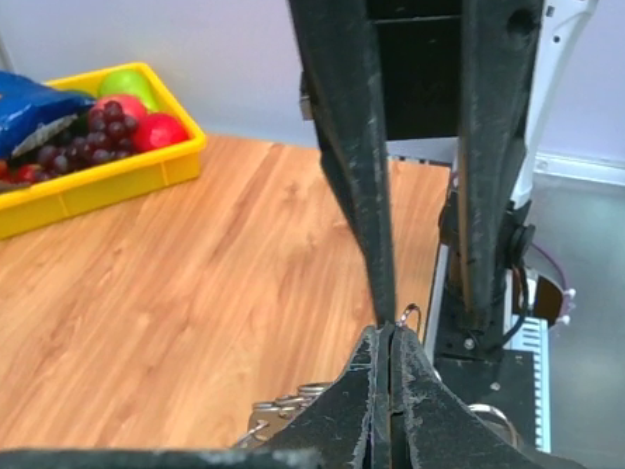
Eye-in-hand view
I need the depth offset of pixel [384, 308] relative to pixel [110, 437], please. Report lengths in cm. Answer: -39.6cm
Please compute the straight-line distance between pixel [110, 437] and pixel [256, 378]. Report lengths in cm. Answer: 13.9cm
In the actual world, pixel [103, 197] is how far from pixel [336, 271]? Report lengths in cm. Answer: 30.8cm
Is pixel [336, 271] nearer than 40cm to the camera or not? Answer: No
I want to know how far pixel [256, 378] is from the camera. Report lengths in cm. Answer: 60.4cm
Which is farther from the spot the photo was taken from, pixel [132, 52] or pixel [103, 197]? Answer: Pixel [132, 52]
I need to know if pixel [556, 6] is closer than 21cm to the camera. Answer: No
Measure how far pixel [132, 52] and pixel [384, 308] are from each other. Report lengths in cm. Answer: 89.0cm
